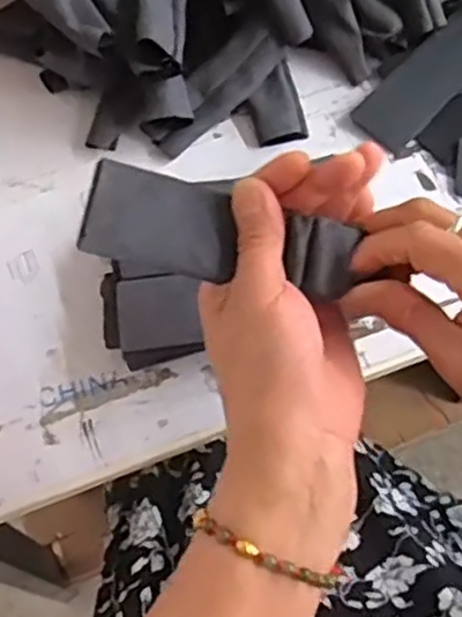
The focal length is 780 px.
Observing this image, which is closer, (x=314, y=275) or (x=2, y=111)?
(x=314, y=275)

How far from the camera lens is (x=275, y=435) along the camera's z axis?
0.328 metres

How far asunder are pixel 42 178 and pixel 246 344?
26.0 cm

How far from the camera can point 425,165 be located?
55.4cm

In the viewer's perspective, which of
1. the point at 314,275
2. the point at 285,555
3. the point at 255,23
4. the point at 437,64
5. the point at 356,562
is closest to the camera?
the point at 285,555

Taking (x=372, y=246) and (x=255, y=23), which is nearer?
(x=372, y=246)

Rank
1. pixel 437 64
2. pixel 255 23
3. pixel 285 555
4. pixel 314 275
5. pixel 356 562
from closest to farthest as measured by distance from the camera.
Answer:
pixel 285 555 → pixel 314 275 → pixel 356 562 → pixel 255 23 → pixel 437 64

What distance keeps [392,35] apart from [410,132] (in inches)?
3.80

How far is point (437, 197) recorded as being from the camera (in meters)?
0.549

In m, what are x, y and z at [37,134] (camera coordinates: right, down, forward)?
(-0.139, -0.125, 0.549)

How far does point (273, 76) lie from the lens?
1.863 ft

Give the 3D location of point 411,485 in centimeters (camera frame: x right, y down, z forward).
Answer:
(17.3, 16.9, 76.6)

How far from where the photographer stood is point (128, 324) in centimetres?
46.7

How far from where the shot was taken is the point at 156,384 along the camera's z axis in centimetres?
48.8

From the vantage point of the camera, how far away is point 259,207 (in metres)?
0.351

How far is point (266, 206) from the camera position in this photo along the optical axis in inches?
13.80

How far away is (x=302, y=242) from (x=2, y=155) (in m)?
0.281

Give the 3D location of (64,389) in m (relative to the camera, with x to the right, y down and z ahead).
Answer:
(-0.103, 0.049, 0.482)

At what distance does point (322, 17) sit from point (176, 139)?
14.4cm

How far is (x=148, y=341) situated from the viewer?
0.462m

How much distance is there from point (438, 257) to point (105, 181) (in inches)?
5.90

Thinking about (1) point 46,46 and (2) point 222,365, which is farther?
(1) point 46,46

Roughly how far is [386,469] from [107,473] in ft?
1.299
